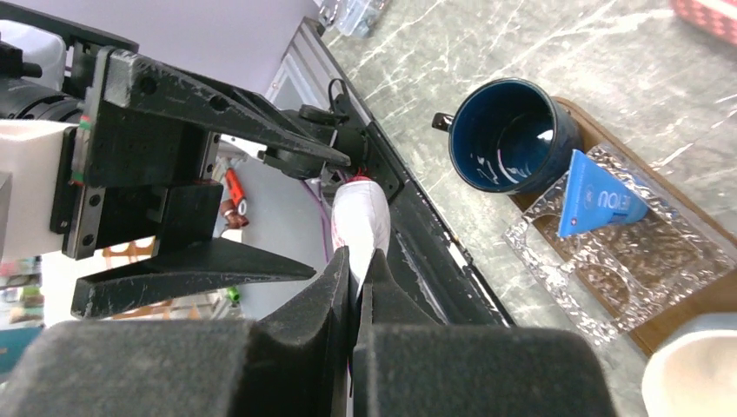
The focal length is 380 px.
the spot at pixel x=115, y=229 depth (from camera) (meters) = 0.196
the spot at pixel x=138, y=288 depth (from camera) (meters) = 0.185
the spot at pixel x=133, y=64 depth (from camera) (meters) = 0.149
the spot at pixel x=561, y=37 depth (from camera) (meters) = 0.371
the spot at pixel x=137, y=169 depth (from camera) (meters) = 0.183
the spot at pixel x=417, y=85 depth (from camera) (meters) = 0.496
